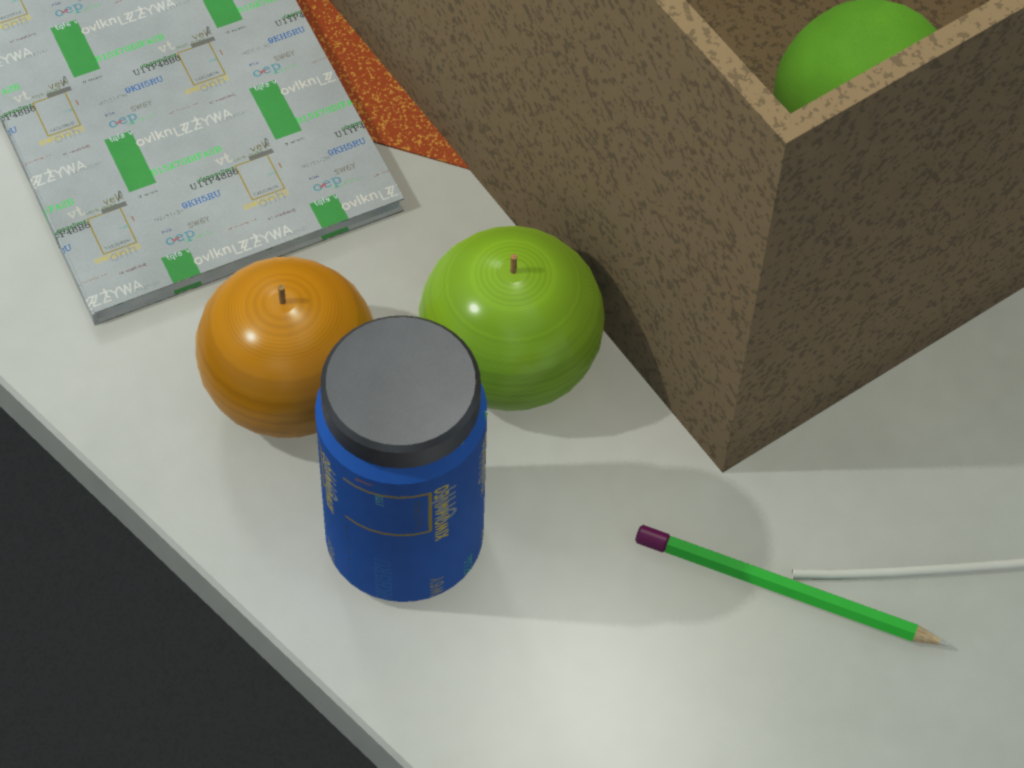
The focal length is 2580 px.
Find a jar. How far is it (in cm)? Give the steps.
Pixel: (402, 457)
Edge pixels: (319, 458), (485, 458)
Apparent size = 485 − 319 = 166 px
True size ≈ 6.0 cm
Distance from the camera = focal length × true size / apparent size = 2580 × 6.0 / 166 = 93.3 cm
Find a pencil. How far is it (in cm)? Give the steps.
Pixel: (784, 586)
Edge pixels: (637, 533), (947, 644)
Apparent size = √((947 − 637)² + (644 − 533)²) = 329 px
True size ≈ 12.6 cm
Distance from the camera = focal length × true size / apparent size = 2580 × 12.6 / 329 = 98.8 cm
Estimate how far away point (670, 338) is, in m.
1.002
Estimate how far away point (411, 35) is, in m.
1.079
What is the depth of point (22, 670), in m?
1.718
